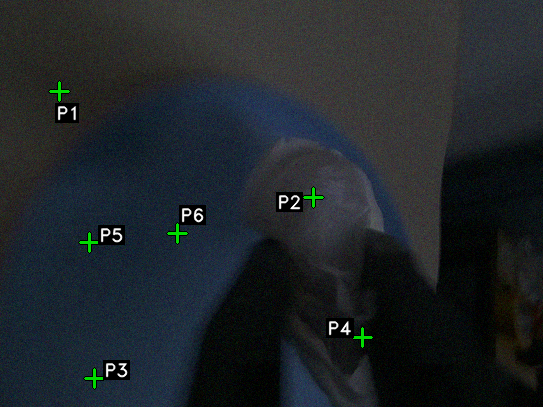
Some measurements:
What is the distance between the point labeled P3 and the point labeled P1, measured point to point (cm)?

10.6 centimeters.

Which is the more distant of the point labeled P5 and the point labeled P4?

The point labeled P5.

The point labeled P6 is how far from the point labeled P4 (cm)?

10.4 centimeters.

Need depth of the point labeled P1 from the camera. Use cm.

14.8 centimeters.

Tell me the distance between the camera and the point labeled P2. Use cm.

8.6 centimeters.

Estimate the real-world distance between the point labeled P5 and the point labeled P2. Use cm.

9.1 centimeters.

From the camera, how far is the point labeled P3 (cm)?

13.1 centimeters.

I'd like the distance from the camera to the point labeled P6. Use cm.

16.1 centimeters.

